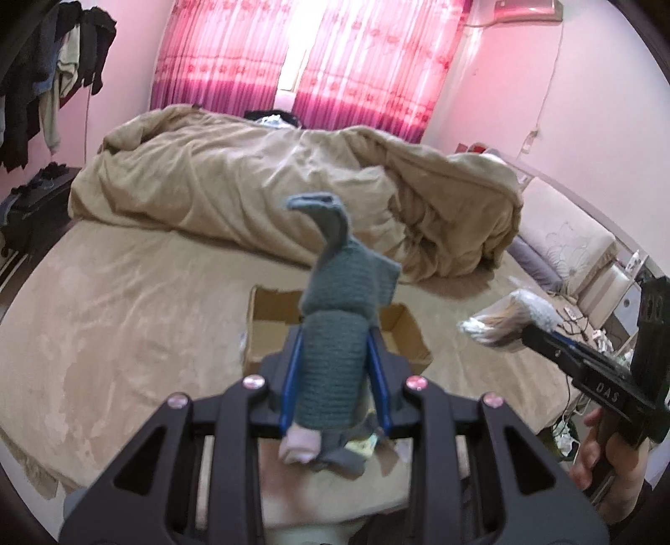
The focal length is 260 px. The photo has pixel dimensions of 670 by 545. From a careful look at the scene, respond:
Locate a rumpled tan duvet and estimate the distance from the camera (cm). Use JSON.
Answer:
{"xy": [272, 176], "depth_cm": 50.2}

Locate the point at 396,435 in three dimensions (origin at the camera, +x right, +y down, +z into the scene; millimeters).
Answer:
(20, 51, 66)

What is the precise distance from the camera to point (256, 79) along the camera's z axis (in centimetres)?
198.5

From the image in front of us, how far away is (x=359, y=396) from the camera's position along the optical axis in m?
0.101

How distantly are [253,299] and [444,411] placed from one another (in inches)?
11.68

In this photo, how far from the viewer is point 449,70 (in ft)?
7.064

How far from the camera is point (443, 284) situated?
2.219ft

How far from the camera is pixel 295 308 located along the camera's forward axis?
38.3 centimetres

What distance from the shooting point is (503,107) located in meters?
1.645

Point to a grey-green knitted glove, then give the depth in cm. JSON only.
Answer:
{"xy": [335, 319], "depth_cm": 10.5}

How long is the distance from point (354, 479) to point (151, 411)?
0.867 feet

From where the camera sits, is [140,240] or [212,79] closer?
[140,240]

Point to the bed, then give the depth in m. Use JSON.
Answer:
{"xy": [126, 336], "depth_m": 0.274}

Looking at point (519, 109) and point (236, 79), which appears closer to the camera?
point (519, 109)

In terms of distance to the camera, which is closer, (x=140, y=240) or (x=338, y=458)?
(x=338, y=458)

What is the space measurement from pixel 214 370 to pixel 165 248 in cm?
30.0

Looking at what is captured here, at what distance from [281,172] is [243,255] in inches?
7.56

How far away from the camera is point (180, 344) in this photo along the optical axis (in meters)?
0.306

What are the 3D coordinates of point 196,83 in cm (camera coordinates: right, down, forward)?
(-140.6, -192.4, 182.9)

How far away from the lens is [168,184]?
43.7cm
